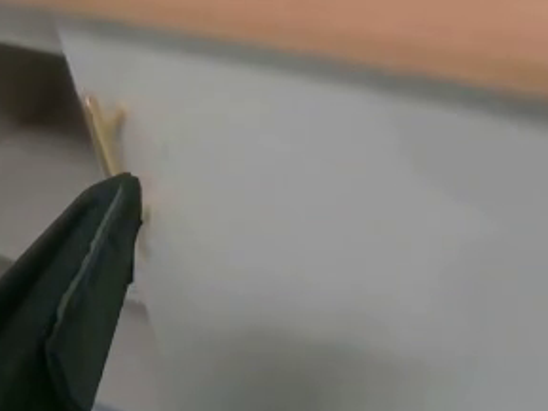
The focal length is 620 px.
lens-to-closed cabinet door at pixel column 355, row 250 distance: 0.462 metres.
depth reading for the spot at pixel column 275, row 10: 0.353 metres.
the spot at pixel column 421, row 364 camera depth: 0.520 metres.
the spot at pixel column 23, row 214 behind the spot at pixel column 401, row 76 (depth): 0.458 metres.
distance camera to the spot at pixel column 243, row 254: 0.529 metres.
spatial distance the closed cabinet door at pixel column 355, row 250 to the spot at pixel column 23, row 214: 0.508 metres.
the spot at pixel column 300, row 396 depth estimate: 0.650 metres.
